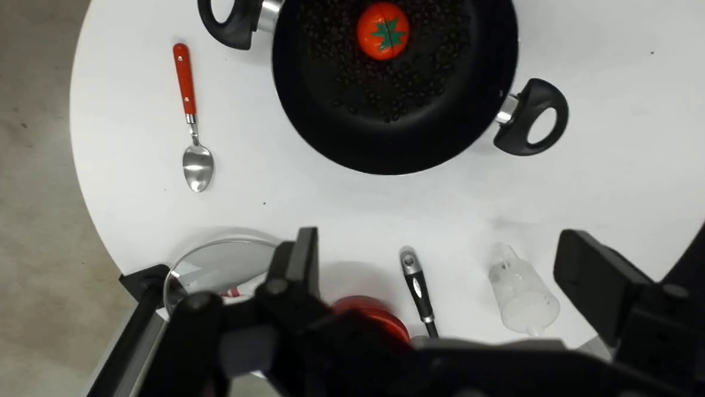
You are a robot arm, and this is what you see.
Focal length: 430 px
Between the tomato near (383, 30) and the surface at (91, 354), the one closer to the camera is the tomato near (383, 30).
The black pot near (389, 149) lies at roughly 51.6 centimeters from the camera.
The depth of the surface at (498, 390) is 8.3 centimeters.
